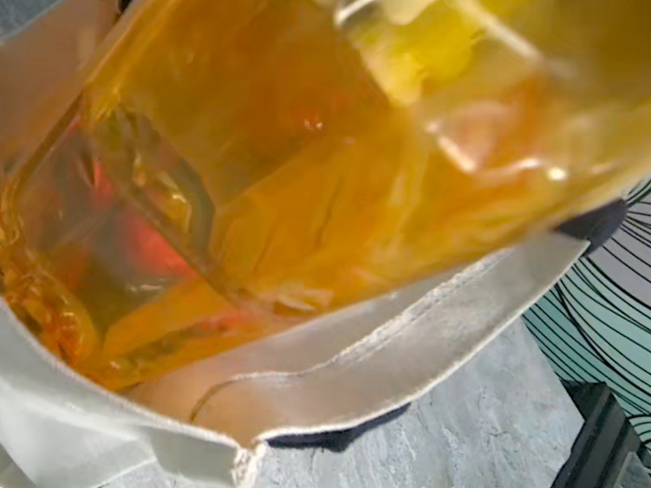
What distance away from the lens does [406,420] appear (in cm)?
55.7

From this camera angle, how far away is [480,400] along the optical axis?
0.636 m

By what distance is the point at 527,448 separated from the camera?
2.171 feet

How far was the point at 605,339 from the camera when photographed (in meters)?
0.773

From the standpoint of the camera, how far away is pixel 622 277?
73.8cm
